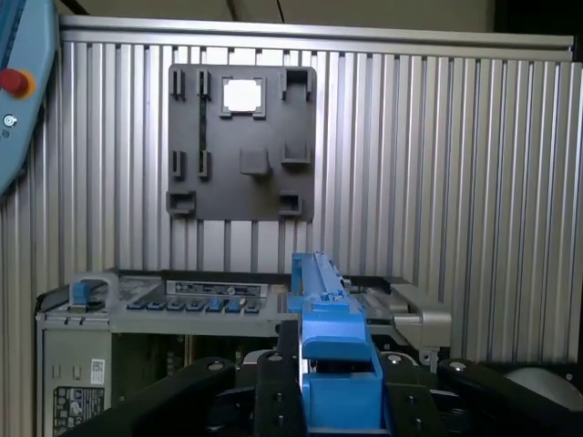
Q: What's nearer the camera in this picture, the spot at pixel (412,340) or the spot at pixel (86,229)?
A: The spot at pixel (412,340).
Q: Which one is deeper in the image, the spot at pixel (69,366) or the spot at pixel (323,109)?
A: The spot at pixel (323,109).
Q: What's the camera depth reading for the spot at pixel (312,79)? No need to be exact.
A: Approximately 0.50 m.
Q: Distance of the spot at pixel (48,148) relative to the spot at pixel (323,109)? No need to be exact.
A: Approximately 0.40 m.
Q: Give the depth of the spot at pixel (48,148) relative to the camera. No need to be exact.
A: Approximately 0.51 m.
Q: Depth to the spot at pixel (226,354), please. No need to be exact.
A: Approximately 0.51 m.
